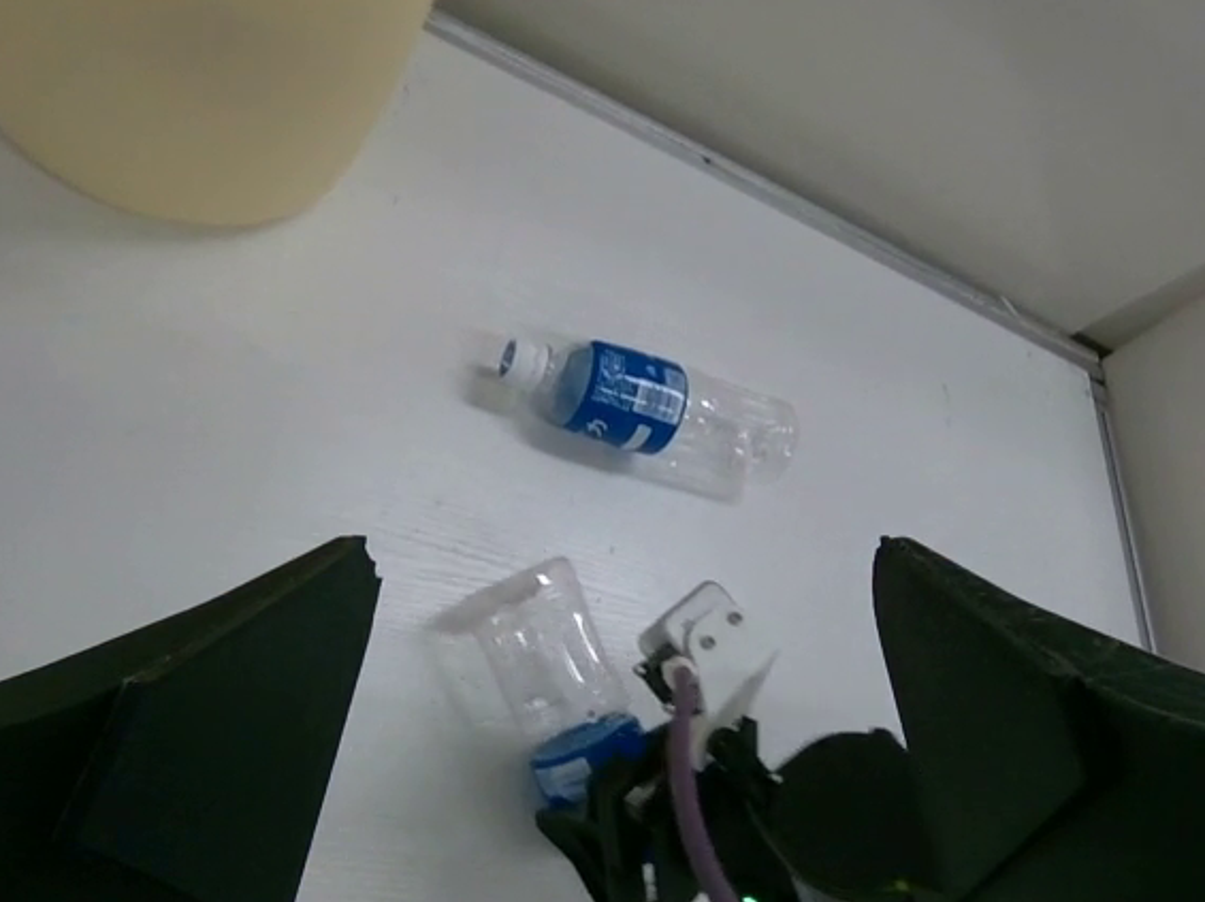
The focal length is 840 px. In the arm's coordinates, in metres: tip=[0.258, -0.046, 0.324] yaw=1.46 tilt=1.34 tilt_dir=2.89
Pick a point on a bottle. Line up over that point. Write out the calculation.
Bottle: pixel (696, 433)
Spot straight below the gripper: (293, 723)
Offset right in the image ~ 0.224 m
Offset up in the image ~ 0.201 m
Image right, in the arm's axes = (cos(yaw), sin(yaw)) = (cos(1.46), sin(1.46)) = (0.111, 0.994)
Image up, in the arm's axes = (-sin(yaw), cos(yaw)) = (-0.994, 0.111)
Move = offset right * image right + offset up * image up = 0.224 * (0.111, 0.994) + 0.201 * (-0.994, 0.111) = (-0.175, 0.245) m
Goal = tip + move = (0.258, -0.046) + (-0.175, 0.245) = (0.083, 0.199) m
Length of the move = sqrt((-0.175)**2 + 0.245**2) = 0.301 m
Lined up before moving (within 0.02 m)? 0.301 >= 0.02, so no
